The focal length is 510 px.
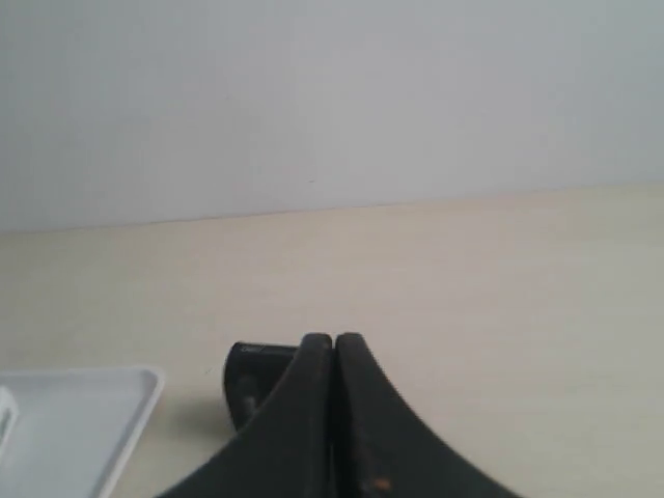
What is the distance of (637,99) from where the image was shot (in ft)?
1.955

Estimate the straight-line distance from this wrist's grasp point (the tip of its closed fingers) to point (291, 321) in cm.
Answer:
37.5

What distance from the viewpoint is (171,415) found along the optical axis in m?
0.401

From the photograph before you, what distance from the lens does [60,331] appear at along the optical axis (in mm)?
520

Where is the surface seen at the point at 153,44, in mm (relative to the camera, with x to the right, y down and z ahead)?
(-207, -215, 602)

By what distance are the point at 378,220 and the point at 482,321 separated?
8.96 inches

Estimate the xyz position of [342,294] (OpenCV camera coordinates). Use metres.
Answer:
(0.012, 0.067, 0.517)

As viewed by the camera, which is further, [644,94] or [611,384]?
[644,94]

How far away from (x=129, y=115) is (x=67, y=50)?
0.319ft

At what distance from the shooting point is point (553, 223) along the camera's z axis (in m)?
0.592

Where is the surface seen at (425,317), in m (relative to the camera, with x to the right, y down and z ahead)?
(0.087, 0.082, 0.469)

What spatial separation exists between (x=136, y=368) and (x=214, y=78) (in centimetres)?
34.9

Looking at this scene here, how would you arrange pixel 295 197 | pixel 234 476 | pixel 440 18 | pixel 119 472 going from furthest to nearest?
1. pixel 295 197
2. pixel 440 18
3. pixel 119 472
4. pixel 234 476

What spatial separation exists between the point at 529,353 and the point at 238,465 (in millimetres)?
396

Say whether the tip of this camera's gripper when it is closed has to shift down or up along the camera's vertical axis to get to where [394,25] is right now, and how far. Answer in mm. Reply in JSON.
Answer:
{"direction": "up", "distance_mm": 258}

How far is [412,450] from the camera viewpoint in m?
0.072

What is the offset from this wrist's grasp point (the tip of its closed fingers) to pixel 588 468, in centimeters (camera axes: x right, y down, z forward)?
(16.2, 11.8, 20.3)

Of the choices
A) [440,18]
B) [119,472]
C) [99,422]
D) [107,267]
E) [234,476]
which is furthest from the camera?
[107,267]

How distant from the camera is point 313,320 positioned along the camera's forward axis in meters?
0.485

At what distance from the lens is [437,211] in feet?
2.147

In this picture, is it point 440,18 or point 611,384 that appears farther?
point 440,18

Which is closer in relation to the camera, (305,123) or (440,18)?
(440,18)

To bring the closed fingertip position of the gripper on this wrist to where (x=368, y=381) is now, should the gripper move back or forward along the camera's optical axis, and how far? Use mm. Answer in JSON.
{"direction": "back", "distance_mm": 27}

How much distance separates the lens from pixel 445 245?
1.897 ft

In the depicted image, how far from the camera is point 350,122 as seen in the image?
2.081ft

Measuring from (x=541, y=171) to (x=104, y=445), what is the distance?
56.2cm

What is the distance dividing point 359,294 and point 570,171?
33.5 centimetres
